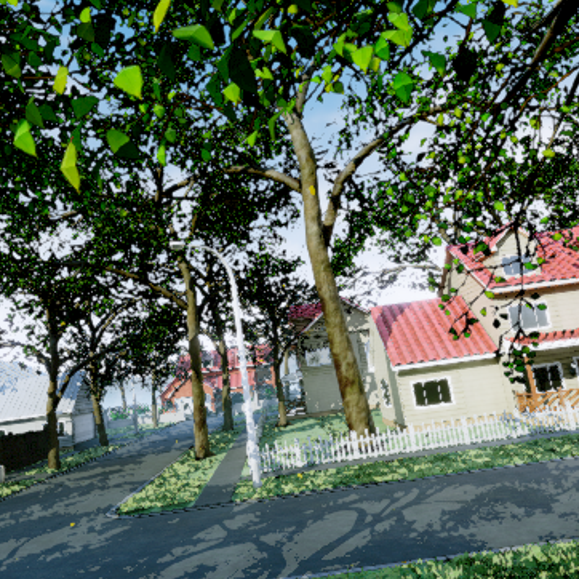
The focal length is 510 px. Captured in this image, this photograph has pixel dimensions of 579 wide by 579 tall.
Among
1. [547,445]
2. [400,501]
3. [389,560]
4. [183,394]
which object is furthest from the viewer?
[183,394]

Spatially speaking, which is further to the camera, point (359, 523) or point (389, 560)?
point (359, 523)

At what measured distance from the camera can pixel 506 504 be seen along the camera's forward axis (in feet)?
40.8

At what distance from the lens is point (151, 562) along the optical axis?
37.6 feet

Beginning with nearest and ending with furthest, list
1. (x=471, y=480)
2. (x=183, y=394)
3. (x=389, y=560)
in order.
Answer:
(x=389, y=560) < (x=471, y=480) < (x=183, y=394)

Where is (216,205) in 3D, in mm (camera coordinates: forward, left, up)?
(28784, 4154, 4722)

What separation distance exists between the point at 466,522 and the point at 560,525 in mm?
1876

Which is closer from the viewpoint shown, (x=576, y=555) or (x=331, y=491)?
(x=576, y=555)

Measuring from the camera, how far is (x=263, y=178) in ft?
91.6

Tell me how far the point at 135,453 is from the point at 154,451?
159 centimetres

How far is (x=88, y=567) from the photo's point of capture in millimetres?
11656

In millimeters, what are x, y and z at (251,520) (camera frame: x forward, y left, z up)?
(13873, 1041, -6279)

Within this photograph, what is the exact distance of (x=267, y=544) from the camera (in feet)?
38.3

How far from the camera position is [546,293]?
25288mm

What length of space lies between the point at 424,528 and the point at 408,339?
15.4m

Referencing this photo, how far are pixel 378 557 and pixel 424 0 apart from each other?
409 inches

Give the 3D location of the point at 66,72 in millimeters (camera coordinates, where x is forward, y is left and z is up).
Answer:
(1538, 682, 659)

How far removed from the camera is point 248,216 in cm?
2881

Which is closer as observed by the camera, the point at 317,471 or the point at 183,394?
the point at 317,471

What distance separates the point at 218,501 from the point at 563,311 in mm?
18685

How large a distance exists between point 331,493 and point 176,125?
1561 cm

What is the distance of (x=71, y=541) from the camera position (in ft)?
46.1

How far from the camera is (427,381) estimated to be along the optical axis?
83.2ft
